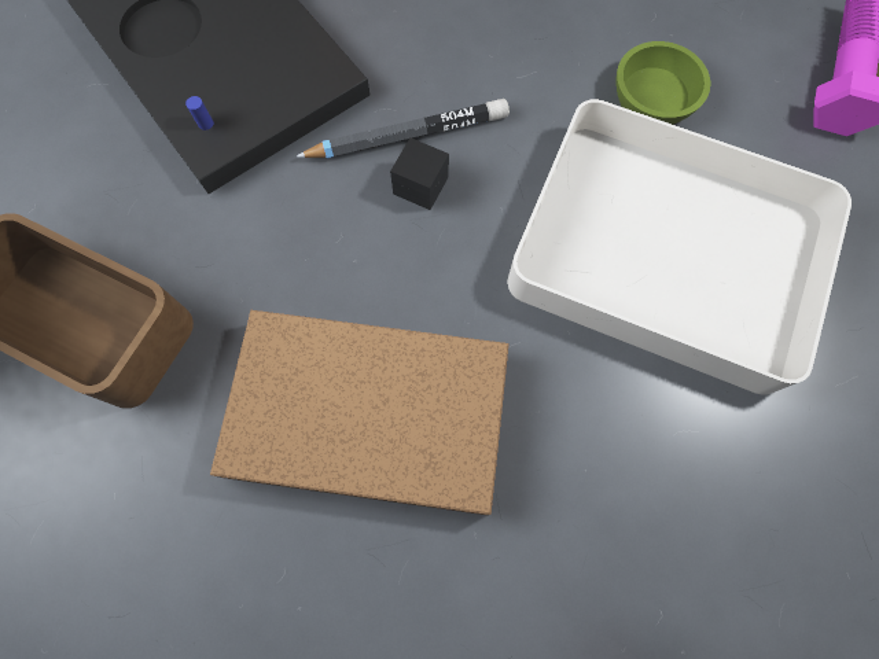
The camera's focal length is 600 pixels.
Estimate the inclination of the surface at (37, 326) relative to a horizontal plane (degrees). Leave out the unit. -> 0
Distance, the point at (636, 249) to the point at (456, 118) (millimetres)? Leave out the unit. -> 117
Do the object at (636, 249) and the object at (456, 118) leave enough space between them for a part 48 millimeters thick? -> no
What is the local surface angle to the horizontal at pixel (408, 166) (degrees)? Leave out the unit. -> 0
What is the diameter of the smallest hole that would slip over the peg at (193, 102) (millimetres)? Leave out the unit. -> 8
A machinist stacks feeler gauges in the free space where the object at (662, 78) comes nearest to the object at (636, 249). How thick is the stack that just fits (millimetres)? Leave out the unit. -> 10
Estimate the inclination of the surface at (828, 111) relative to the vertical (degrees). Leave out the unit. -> 0
